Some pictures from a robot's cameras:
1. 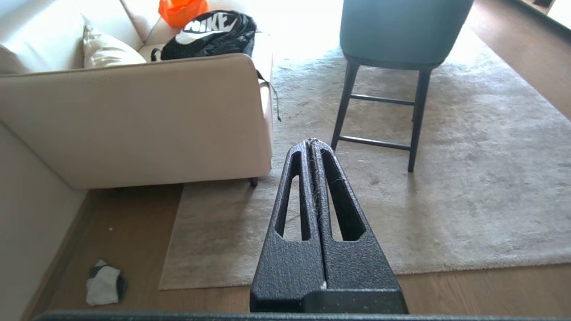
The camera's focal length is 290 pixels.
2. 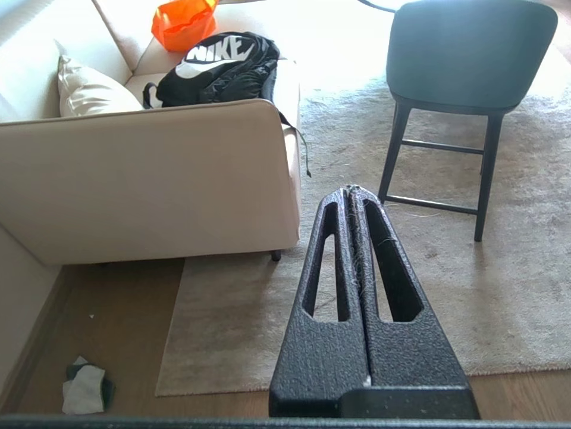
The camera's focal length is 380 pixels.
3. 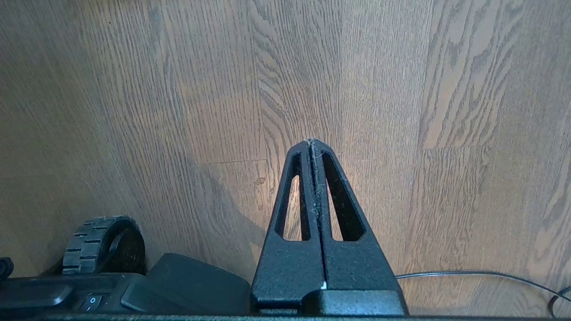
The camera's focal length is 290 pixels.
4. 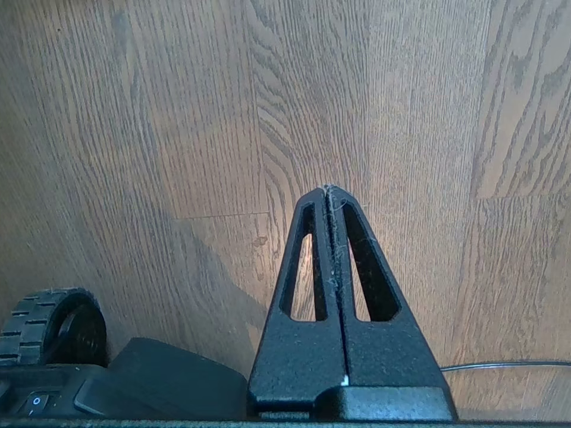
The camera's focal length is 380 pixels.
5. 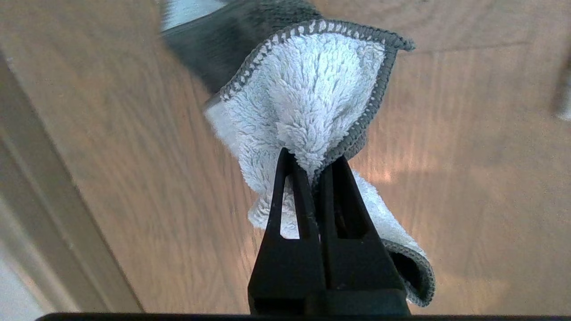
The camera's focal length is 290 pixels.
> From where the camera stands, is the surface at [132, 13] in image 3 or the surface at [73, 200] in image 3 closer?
The surface at [132, 13] in image 3.
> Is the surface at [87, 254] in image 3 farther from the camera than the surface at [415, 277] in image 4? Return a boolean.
False
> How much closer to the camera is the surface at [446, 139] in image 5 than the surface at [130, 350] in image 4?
10.9 inches.
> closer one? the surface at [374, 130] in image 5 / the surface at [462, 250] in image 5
The surface at [374, 130] in image 5.
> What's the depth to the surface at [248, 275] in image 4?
20.4 inches.
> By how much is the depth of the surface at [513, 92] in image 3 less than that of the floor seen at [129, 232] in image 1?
31.0 inches.
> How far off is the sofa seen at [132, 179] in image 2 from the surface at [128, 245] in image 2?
11.4 inches.
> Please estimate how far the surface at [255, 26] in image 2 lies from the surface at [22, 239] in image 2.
53.4 inches.
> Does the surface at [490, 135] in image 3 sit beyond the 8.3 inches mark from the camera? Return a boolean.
True
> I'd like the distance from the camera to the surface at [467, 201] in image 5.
9.8 inches.
